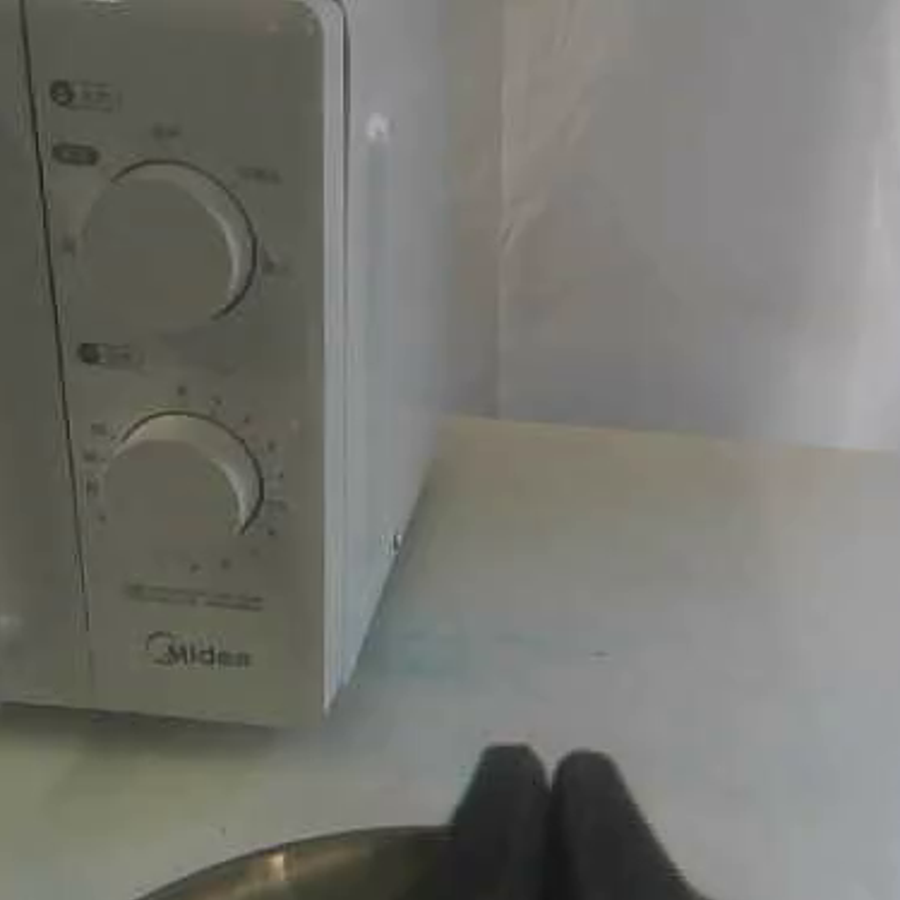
The microwave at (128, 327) sits 11 inches from the gripper's fingertips.
